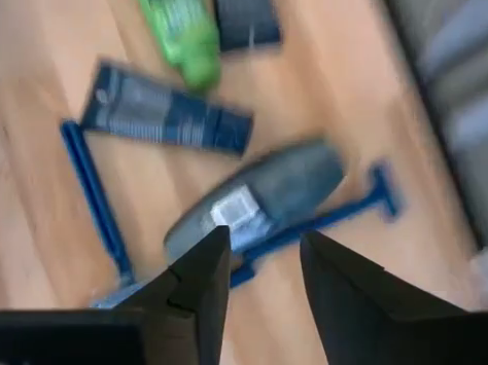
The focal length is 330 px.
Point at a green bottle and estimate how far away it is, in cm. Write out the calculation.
Position in the image: (181, 21)
Edge pixels: (161, 47), (214, 22)
Size in pixels = sqrt((214 - 161)^2 + (47 - 22)^2) = 59 px
Real size: about 3.5 cm
Depth = focal length * real size / size in pixels = 330 * 3.5 / 59 = 19.6 cm
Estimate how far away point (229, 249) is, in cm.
9.3
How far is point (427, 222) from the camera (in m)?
0.245
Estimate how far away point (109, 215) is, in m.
0.200
